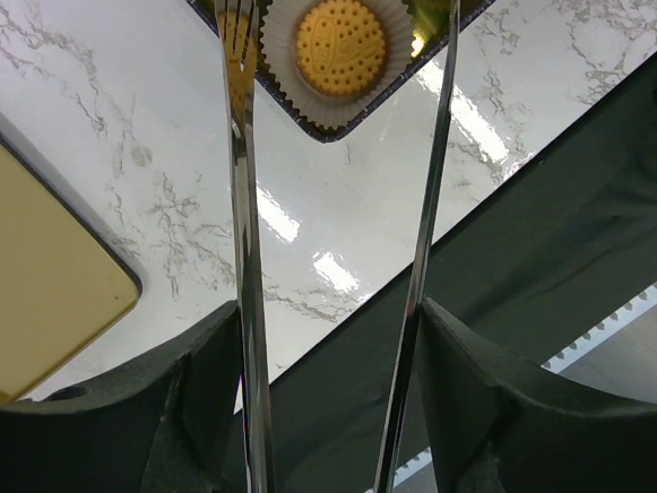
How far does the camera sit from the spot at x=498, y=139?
Approx. 0.264 meters

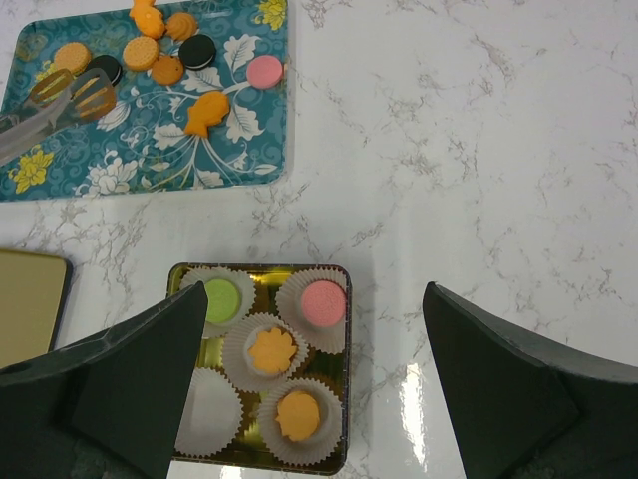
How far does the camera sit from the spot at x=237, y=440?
Approx. 0.344 meters

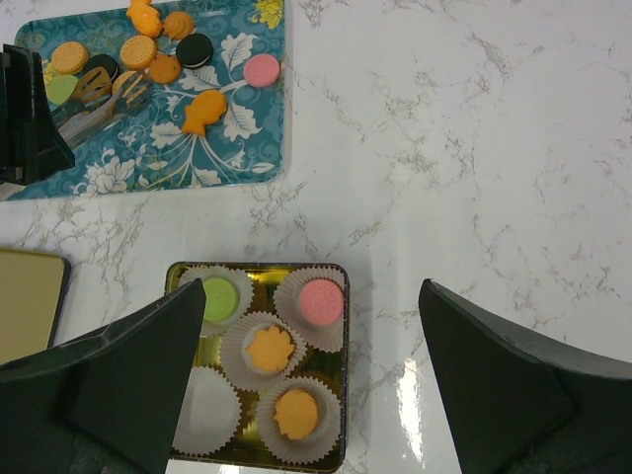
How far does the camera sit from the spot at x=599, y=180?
Approx. 0.381 meters

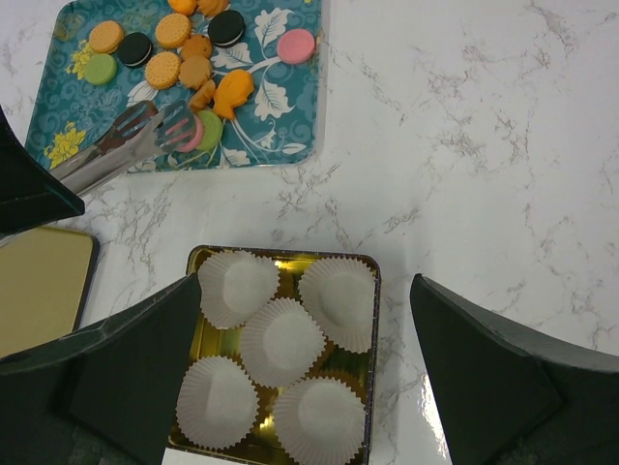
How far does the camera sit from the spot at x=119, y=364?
Approx. 0.087 meters

